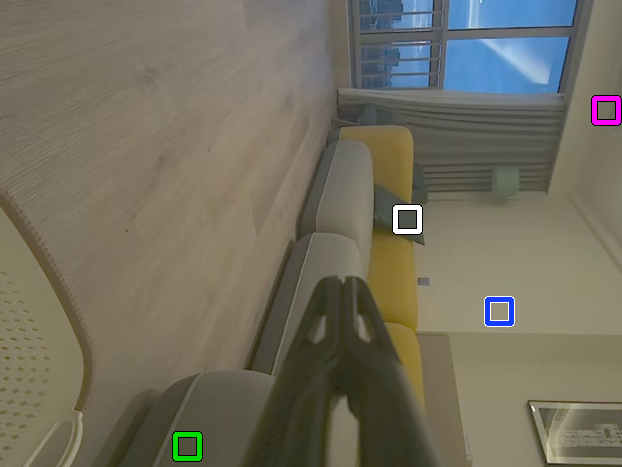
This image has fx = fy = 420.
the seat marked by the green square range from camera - 0.72 meters
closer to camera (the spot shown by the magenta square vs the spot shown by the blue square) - the spot shown by the blue square
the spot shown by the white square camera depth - 3.17 meters
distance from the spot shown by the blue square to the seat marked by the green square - 2.62 meters
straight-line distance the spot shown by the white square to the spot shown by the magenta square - 2.36 meters
